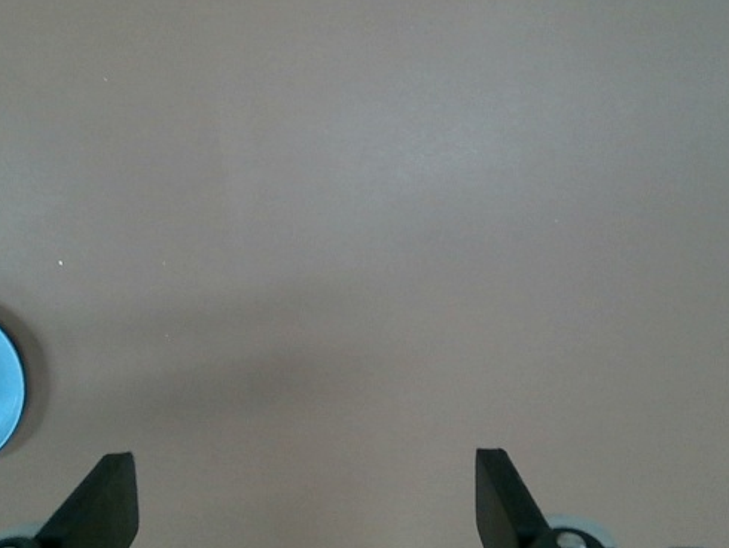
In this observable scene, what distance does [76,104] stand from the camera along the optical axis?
0.62m

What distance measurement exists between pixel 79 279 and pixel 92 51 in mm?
255

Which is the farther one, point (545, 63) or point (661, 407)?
point (661, 407)

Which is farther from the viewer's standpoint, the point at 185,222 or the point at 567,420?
the point at 567,420

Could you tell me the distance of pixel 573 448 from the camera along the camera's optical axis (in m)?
0.68

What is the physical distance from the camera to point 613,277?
0.66 meters

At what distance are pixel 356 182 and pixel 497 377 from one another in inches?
10.83

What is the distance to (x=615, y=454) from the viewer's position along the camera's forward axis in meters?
0.69

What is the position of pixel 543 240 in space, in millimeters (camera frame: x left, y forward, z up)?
(-200, 652, 38)

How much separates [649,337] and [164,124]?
59.8cm

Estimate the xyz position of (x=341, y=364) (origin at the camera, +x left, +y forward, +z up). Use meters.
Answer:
(0.027, 0.664, -0.103)

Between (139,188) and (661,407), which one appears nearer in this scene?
(139,188)

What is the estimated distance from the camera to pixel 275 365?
662 mm

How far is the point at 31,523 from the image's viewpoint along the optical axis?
680 mm

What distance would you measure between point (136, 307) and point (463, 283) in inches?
14.69

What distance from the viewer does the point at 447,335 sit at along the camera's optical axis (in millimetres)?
663

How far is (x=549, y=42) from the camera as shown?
2.043 feet

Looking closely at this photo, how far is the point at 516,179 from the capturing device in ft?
2.11

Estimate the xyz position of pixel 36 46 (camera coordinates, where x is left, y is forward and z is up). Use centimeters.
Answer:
(36.3, 60.9, 25.1)

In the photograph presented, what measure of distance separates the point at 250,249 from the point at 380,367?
199mm

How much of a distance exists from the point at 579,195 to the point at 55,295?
603 mm
